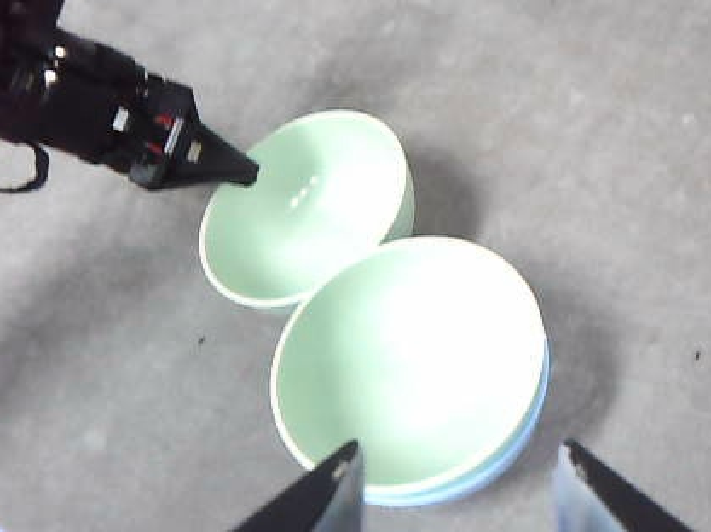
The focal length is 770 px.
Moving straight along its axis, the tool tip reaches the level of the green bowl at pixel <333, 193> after 37.9cm.
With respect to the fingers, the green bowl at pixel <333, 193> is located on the left.
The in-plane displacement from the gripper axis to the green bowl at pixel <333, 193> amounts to 8.3cm to the left and 3.7cm down.
